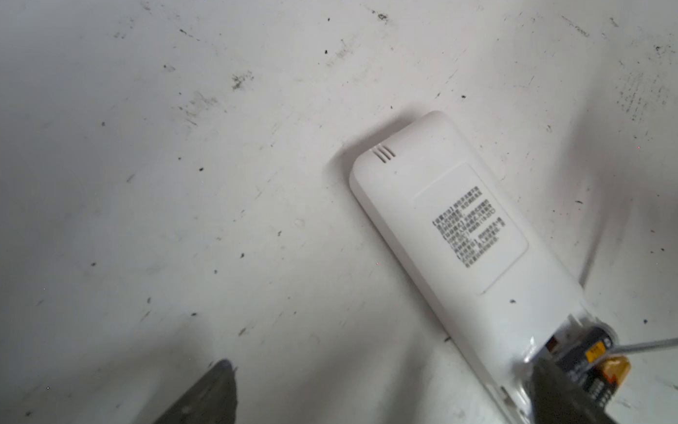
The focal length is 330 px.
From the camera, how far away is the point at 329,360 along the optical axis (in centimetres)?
12.3

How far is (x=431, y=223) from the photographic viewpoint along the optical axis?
12.3 cm

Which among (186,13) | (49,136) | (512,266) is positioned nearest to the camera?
(512,266)

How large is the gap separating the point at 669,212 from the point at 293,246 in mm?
192

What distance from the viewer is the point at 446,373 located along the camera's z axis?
124 mm

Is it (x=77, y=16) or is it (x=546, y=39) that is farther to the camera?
(x=546, y=39)

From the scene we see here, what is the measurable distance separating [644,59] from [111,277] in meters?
0.305

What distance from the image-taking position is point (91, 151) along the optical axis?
0.140 m

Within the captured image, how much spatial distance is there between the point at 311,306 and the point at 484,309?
0.063 metres

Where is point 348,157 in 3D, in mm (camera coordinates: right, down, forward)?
(5, -23, 147)

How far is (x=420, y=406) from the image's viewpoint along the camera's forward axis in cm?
12.1

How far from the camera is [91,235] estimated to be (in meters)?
0.131

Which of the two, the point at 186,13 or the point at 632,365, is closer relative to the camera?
the point at 632,365

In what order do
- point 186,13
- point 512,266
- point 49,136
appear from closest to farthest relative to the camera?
point 512,266 < point 49,136 < point 186,13

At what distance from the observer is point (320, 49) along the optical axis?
16.3cm

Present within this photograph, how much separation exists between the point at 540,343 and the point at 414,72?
12.8 centimetres

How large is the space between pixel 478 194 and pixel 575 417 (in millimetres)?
76

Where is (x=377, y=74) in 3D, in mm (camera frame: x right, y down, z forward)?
(20, -66, 161)

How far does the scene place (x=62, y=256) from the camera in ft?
0.422

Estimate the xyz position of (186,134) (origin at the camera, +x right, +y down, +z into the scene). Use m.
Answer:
(-0.062, -0.031, 0.145)

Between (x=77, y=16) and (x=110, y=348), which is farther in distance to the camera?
(x=77, y=16)

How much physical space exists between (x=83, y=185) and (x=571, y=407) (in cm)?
16.9

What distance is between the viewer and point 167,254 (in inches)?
5.15
